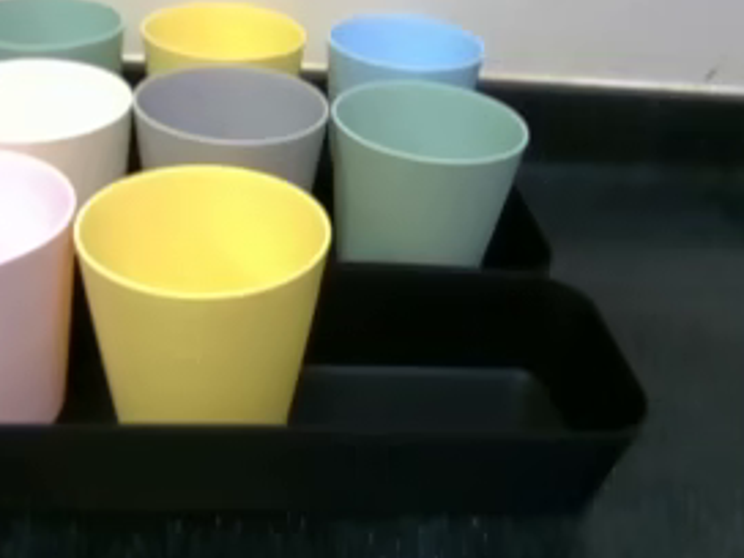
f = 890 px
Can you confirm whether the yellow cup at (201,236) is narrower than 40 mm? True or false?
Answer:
False
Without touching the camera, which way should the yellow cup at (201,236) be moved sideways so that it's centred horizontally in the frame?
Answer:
right
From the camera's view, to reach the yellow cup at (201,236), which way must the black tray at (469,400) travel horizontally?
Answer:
left
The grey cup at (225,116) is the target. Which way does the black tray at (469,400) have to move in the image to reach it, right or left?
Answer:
left
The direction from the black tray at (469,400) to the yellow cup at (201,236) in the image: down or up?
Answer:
up
